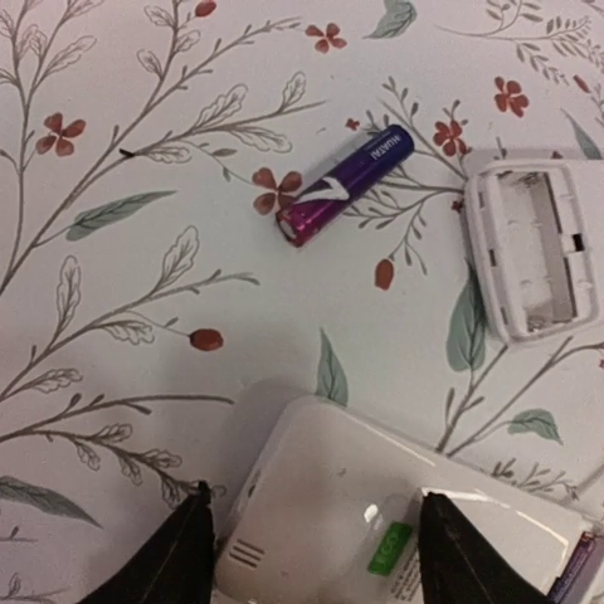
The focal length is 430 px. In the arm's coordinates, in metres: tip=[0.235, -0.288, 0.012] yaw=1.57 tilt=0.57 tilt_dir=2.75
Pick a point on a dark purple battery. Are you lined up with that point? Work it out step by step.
Dark purple battery: pixel (325, 200)
Where the gripper would land: (316, 514)
Gap right in the image ≈ 0.003 m
Gap up in the image ≈ 0.075 m
Image right, in the arm's axes = (cos(yaw), sin(yaw)) = (cos(1.57), sin(1.57)) = (0.001, 1.000)
Image up, in the arm's axes = (-sin(yaw), cos(yaw)) = (-1.000, 0.001)
Move = gap right × image right + gap up × image up = 0.003 × (0.001, 1.000) + 0.075 × (-1.000, 0.001) = (-0.075, 0.003) m
Target = tip + move = (0.235, -0.288) + (-0.075, 0.003) = (0.160, -0.285) m
Distance to move = √((-0.075)² + 0.003²) = 0.075 m
Lined up (within 0.02 m)? 0.075 ≥ 0.02, so no
